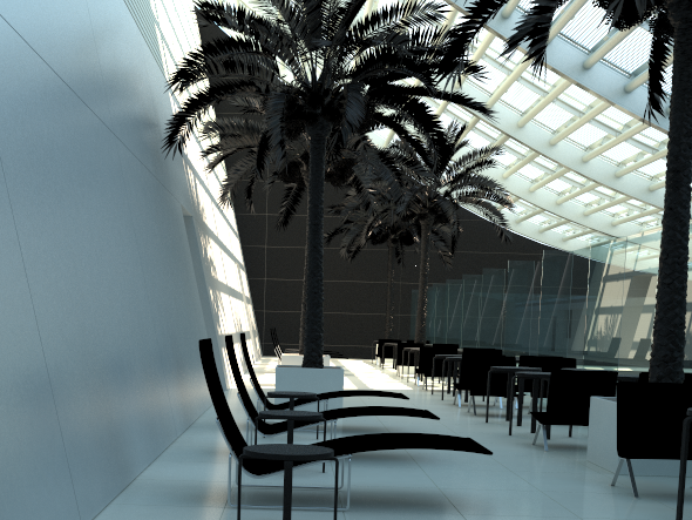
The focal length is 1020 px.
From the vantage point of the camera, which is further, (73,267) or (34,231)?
(73,267)

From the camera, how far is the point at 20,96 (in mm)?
6960

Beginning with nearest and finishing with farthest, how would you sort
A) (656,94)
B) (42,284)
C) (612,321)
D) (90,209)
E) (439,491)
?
1. (42,284)
2. (439,491)
3. (90,209)
4. (656,94)
5. (612,321)

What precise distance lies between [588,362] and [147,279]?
6.94 m

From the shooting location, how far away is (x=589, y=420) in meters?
10.2

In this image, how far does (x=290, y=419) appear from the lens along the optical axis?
849 centimetres

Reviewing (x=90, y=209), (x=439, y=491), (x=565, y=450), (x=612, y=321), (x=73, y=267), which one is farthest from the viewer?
(x=612, y=321)

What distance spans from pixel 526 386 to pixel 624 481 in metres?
8.07

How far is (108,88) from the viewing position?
1141 centimetres

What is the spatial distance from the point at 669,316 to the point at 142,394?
4.96 metres

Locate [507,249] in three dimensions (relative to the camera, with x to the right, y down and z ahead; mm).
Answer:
(6182, -327, 40561)

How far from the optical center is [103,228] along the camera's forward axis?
9116mm

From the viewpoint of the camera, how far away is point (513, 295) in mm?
20742

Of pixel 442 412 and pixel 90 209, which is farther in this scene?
pixel 442 412

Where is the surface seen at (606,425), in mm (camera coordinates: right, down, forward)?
(2458, 1552, 9666)

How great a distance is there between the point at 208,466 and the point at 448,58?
4.87 m

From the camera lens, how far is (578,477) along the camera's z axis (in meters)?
9.02

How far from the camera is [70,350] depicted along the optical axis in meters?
6.73

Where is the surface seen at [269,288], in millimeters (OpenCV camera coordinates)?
(-2979, 1094, 40030)

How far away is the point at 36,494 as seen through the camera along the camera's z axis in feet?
16.9

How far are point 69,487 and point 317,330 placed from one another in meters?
9.61

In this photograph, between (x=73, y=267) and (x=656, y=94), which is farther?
(x=656, y=94)

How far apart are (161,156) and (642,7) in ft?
29.0
